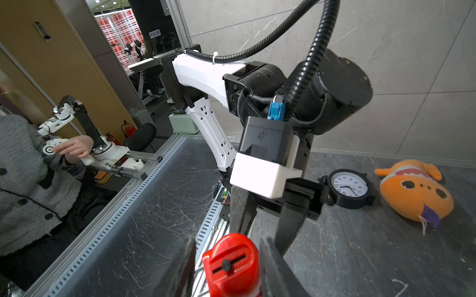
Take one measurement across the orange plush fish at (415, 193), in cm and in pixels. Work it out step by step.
True size: about 16.4 cm
Edge pixels: (405, 160), (425, 224)
Size in pixels = sqrt((425 - 405)^2 + (224 - 160)^2) = 67 px
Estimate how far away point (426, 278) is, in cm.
33.3
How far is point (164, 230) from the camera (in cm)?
54.8
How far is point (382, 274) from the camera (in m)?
0.352
